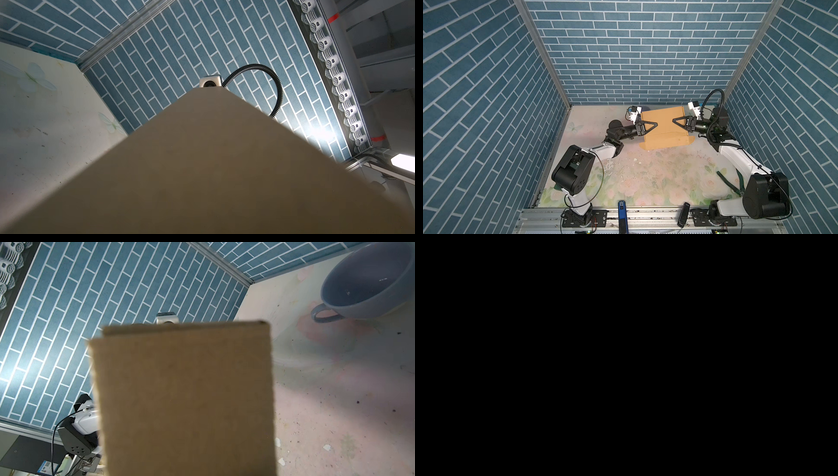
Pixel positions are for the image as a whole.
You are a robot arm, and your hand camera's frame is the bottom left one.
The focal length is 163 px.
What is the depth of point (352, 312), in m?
0.276
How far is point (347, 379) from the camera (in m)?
0.297
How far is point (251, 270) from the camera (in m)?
0.763
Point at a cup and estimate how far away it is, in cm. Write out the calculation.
Position in the image: (372, 281)
Opposite edges: (349, 254), (378, 316)
Span in pixels = sqrt((378 - 349)^2 + (316 - 254)^2) = 68 px
True span ≈ 12.2 cm
Distance from the camera = focal length * true span / span in pixels = 163 * 12.2 / 68 = 29.2 cm
